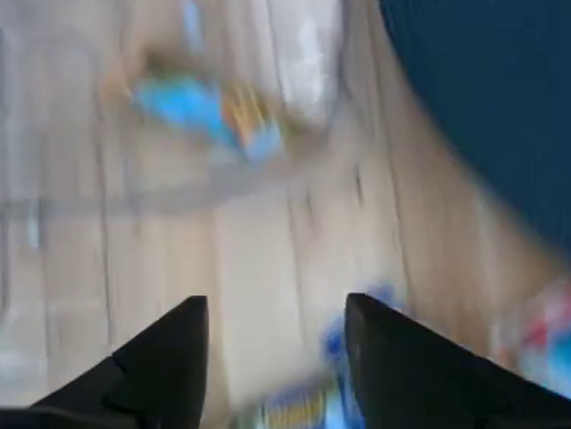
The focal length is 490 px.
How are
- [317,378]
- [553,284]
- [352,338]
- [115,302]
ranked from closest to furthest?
[352,338]
[553,284]
[317,378]
[115,302]

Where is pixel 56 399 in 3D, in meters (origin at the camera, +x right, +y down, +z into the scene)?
(-0.029, 0.024, 0.059)

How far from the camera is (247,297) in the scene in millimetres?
257

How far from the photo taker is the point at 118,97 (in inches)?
11.81

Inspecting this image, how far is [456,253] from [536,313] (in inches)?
1.54

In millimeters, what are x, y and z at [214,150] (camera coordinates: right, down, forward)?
(-40, -35, 273)

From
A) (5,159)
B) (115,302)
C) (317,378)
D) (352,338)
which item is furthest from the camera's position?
(5,159)

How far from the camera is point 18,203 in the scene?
12.59 inches

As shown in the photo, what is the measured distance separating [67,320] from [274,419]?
5.86 inches

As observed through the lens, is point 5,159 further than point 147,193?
Yes

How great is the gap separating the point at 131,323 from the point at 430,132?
0.19 metres

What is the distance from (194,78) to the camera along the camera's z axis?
26.9cm

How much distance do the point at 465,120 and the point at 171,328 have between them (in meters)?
0.18

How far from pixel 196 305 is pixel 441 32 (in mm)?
190

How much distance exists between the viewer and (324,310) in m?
0.24

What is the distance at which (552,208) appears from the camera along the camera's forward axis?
8.25 inches

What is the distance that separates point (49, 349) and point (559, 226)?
288 mm

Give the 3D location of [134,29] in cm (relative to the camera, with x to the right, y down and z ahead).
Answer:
(-9.5, -11.5, 30.2)

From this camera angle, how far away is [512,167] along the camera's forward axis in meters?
0.22

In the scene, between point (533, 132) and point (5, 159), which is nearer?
point (533, 132)

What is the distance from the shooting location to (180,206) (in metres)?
0.28

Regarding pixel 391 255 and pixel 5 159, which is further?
pixel 5 159

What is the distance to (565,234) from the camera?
0.680 ft
